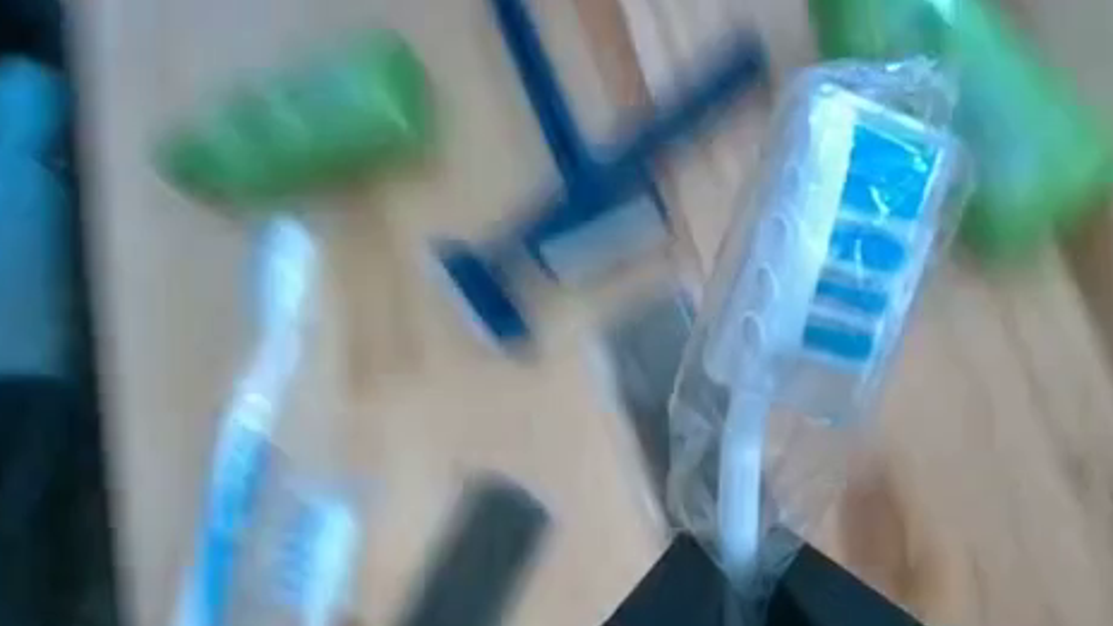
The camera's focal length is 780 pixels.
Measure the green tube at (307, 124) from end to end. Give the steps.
Real size ≈ 10.0 cm
Opposite edges: (164, 172), (428, 84)
Size in the image = √((428 − 164)² + (172 − 84)²) = 278 px
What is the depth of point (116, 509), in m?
0.276
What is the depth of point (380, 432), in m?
0.248
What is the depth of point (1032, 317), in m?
0.193
